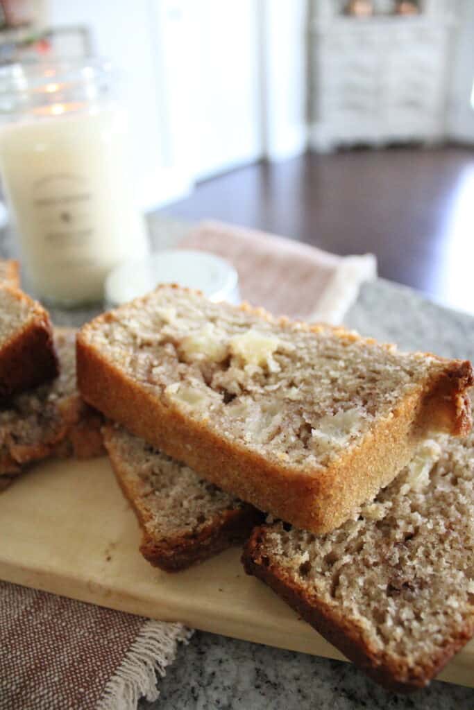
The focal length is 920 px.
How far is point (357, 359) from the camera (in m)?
0.518
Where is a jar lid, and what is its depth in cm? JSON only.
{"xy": [173, 272], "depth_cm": 71.9}
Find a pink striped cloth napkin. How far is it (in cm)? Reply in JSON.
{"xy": [286, 272], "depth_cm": 77.4}
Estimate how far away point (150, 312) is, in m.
0.584
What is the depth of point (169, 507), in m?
0.491
